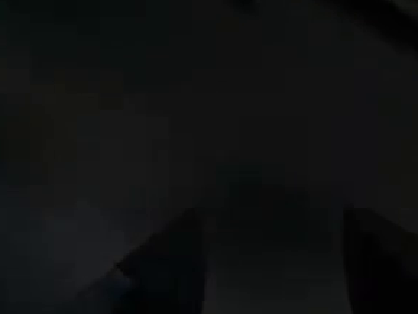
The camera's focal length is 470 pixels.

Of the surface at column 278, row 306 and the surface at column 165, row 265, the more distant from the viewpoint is the surface at column 278, row 306.
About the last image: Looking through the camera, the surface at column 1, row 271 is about 235 mm away.
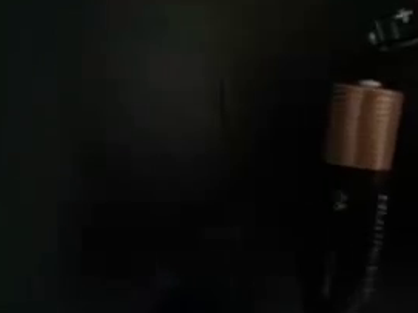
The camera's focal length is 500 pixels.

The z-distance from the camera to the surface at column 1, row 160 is 115 mm.
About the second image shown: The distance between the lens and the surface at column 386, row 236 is 104 mm.
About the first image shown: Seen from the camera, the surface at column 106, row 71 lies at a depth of 238 mm.
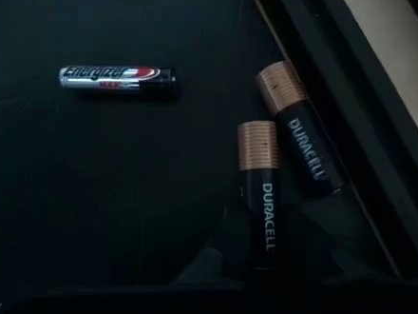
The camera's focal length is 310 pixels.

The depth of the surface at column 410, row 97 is 100 mm.
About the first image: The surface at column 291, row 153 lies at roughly 228 mm from the camera.
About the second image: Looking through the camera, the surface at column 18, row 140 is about 113 mm away.
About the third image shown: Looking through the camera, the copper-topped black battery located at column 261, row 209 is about 95 mm away.
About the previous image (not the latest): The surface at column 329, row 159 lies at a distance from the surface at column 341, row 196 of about 8 mm.
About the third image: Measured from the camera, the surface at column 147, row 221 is 110 mm away.
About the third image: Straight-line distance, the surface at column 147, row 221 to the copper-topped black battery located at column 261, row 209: 42 mm.
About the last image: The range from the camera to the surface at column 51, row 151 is 119 mm.
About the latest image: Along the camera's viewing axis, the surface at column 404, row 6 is 104 mm out.
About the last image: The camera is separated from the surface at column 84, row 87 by 114 mm.
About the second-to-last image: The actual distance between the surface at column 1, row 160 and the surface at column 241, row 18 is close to 60 mm.
